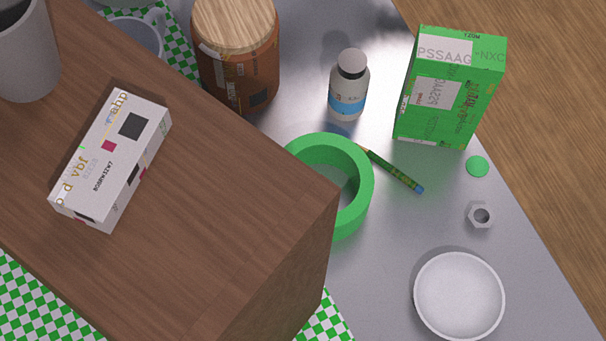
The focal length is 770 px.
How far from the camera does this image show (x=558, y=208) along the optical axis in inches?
64.35

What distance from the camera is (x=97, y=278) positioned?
0.460 metres

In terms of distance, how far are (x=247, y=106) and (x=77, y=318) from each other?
278mm

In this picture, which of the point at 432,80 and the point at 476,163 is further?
the point at 476,163

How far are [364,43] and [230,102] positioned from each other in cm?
18.1

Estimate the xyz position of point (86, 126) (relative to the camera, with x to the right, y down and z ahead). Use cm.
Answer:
(-14.1, -2.8, 50.0)

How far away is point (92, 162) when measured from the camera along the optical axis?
0.465 meters

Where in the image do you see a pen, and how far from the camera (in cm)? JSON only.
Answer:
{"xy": [393, 170], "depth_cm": 82.0}

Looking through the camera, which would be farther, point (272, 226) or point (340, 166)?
point (340, 166)

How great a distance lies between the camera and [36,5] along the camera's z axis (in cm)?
43.4

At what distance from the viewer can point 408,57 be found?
886 millimetres

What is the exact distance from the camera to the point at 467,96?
736 mm

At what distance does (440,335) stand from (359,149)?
200 mm

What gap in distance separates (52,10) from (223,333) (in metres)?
0.256

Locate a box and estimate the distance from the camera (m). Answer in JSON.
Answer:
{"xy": [448, 86], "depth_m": 0.725}

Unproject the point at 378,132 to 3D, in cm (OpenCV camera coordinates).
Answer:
(8.3, -4.2, 84.7)

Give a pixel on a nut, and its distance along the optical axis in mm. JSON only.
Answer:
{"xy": [483, 211], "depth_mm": 804}

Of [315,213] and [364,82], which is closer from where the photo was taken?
[315,213]

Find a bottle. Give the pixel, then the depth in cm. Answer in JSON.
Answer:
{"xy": [348, 85], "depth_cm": 78.7}

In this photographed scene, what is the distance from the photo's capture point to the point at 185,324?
1.477 ft

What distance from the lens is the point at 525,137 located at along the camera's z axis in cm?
170.0
